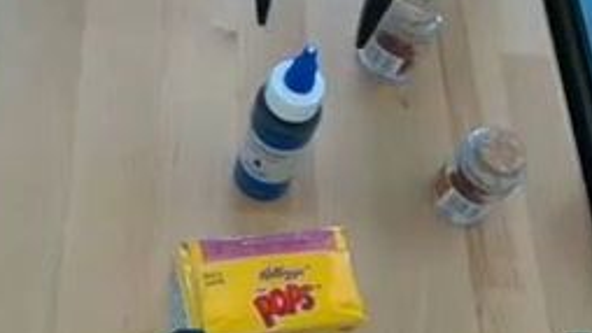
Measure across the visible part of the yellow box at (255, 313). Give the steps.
Physical size: about 7.1 cm
Edge pixels: (176, 322), (361, 302)
Apparent size = sqrt((361 - 176)^2 + (322 - 302)^2) = 186 px
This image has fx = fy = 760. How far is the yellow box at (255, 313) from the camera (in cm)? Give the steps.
Distance = focal length * physical size / apparent size = 760 * 7.1 / 186 = 29.0 cm
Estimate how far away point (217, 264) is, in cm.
28.4
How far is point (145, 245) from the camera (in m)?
0.41
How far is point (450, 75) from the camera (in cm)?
51.9
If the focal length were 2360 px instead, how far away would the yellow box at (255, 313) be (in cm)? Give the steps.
Distance = focal length * physical size / apparent size = 2360 * 7.1 / 186 = 90.1 cm
